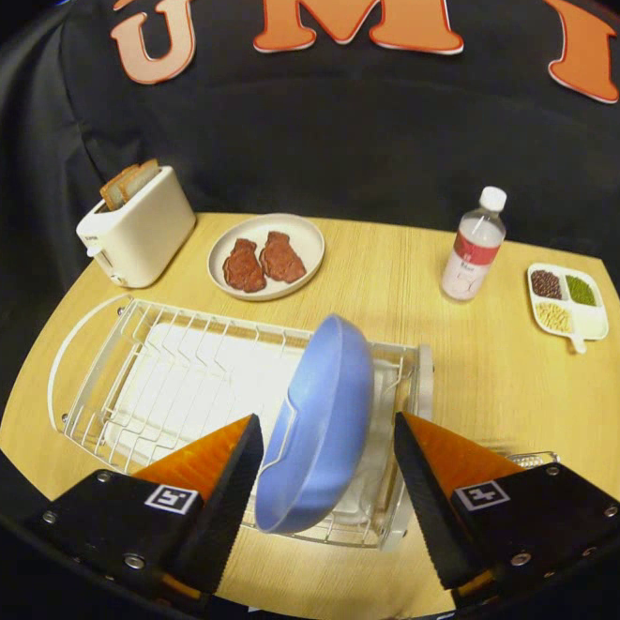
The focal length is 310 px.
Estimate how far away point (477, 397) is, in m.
0.32
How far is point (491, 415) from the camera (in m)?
0.30
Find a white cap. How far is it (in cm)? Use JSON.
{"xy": [493, 196], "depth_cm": 28.6}
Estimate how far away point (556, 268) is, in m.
0.42
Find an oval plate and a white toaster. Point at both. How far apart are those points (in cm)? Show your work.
Oval plate: pixel (306, 238), depth: about 50.4 cm
White toaster: pixel (131, 236), depth: about 39.1 cm
Gap in the image plane: about 26.1 cm
Depth gap = 50.4 - 39.1 = 11.3 cm
Total distance = sqrt(gap in the image plane^2 + depth gap^2) = sqrt(26.1^2 + 11.3^2) = 28.4 cm
